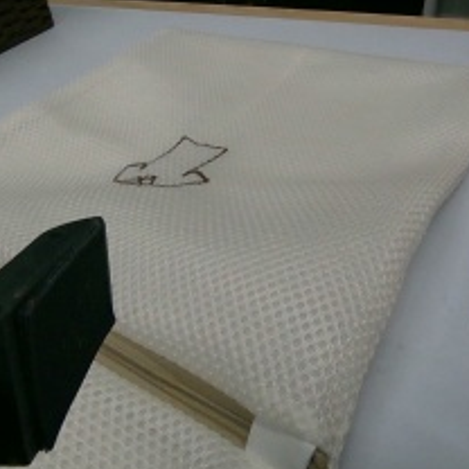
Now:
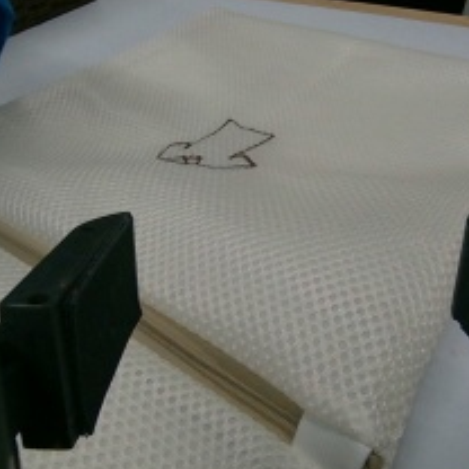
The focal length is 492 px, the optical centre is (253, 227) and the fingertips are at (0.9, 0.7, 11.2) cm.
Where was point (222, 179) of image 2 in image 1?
[175, 197]
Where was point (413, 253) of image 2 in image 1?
[354, 255]
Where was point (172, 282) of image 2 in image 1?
[125, 302]
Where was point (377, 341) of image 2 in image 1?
[319, 343]
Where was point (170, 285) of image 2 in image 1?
[123, 305]
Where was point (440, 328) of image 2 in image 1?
[383, 324]
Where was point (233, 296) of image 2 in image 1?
[183, 311]
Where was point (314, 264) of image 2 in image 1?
[259, 274]
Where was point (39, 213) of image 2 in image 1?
out of view
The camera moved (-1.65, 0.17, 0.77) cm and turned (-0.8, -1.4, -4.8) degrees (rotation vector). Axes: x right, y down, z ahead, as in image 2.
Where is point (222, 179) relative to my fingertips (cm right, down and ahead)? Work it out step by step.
In image 1: (175, 197)
Lens distortion: small
Corrected for the turn = (175, 197) rotated by (0.8, 1.4, 4.8) degrees = (190, 184)
Shift in x = 190 - 222 = -32 px
Pixels from centre = 190 - 253 = -63 px
Depth = (focal length · move right - pixels from centre · move ahead) / shift = (492 · (-1.65) - (-63) · 0.77) / (-32) = (-811.8 - (-48.51)) / (-32) = -763.29 / (-32) = 23.9 cm
Right of the camera = (x - centre x) · depth / focal length = (222 - 253) · 23.9 / 492 = -1.5 cm
Down from the camera = (y - centre y) · depth / focal length = (179 - 227) · 23.9 / 492 = -2.3 cm
Offset = (right, down, depth) - fingertips = (-1.5, -2.3, 23.9) - (0.9, 0.7, 11.2) = (-2.4, -3.0, 12.7) cm
Between the fingers? no
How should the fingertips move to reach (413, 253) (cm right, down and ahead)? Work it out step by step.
In image 1: (354, 255)
Lens distortion: small
Corrected for the turn = (354, 255) rotated by (0.8, 1.4, 4.8) degrees = (364, 257)
Shift in x = 364 - 413 = -49 px
Pixels from centre = 364 - 253 = 111 px
Depth = (focal length · move right - pixels from centre · move ahead) / shift = (492 · (-1.65) - 111 · 0.77) / (-49) = (-811.8 - 85.47) / (-49) = -897.27 / (-49) = 18.3 cm
Right of the camera = (x - centre x) · depth / focal length = (413 - 253) · 18.3 / 492 = 6.0 cm
Down from the camera = (y - centre y) · depth / focal length = (253 - 227) · 18.3 / 492 = 1.0 cm
Offset = (right, down, depth) - fingertips = (6.0, 1.0, 18.3) - (0.9, 0.7, 11.2) = (5.1, 0.3, 7.1) cm
Between the fingers? no
